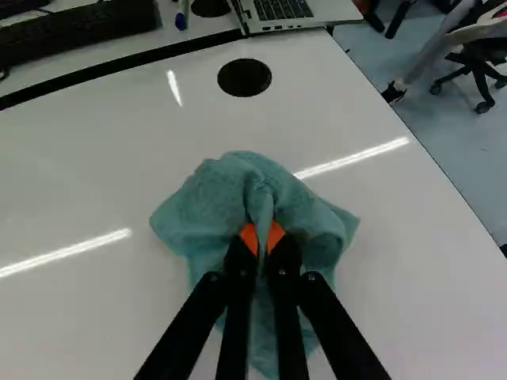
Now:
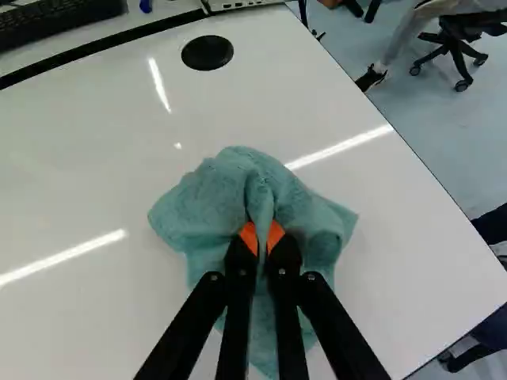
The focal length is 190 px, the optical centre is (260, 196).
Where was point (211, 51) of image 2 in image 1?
[249, 78]
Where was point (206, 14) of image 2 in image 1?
[244, 35]
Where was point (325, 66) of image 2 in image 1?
[371, 100]
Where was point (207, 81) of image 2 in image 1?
[245, 109]
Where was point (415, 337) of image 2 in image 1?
out of view
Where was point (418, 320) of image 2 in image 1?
out of view
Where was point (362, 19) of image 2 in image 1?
[383, 34]
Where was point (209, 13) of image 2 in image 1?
[247, 34]
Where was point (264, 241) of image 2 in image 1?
moved
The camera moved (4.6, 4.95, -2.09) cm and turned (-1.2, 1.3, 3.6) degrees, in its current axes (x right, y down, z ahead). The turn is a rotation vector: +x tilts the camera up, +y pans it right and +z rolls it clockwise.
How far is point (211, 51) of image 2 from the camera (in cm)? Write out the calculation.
In image 1: (249, 78)
Lens distortion: small
With the camera's turn undone = (249, 78) rotated by (1.2, -1.3, -3.6) degrees = (237, 73)
Disparity in x = 237 − 211 = 26 px
Pixels from centre = 237 − 260 = -23 px
Depth = (focal length × move right − pixels from centre × move ahead) ÷ disparity = (190 × 4.6 − (-23) × (-2.09)) ÷ 26 = (874 − 48.07) ÷ 26 = 825.93 ÷ 26 = 31.8 cm
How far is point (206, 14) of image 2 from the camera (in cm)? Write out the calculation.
In image 1: (244, 35)
Lens distortion: small
With the camera's turn undone = (244, 35) rotated by (1.2, -1.3, -3.6) degrees = (229, 29)
Disparity in x = 229 − 206 = 23 px
Pixels from centre = 229 − 260 = -31 px
Depth = (focal length × move right − pixels from centre × move ahead) ÷ disparity = (190 × 4.6 − (-31) × (-2.09)) ÷ 23 = (874 − 64.79) ÷ 23 = 809.21 ÷ 23 = 35.2 cm
